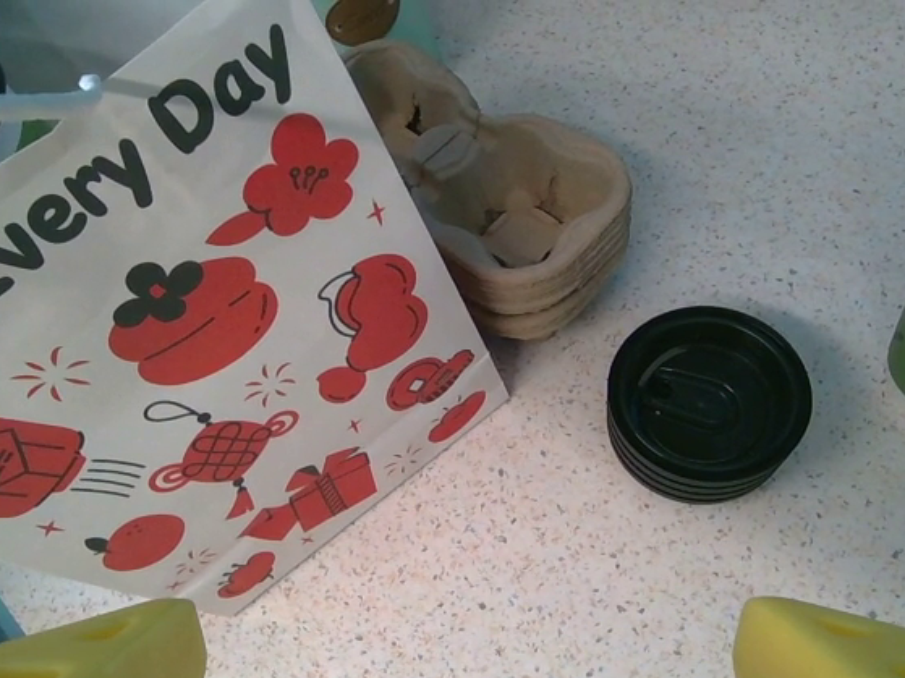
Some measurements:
- To push the glossy round black lid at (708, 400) off the farther of the photo's left and right edges, which side of it do I poke, left or right?
- right
- Would the NumPy slice img[:, :img.shape[1] // 2] include the part of the bag at (208, 340)?
- yes
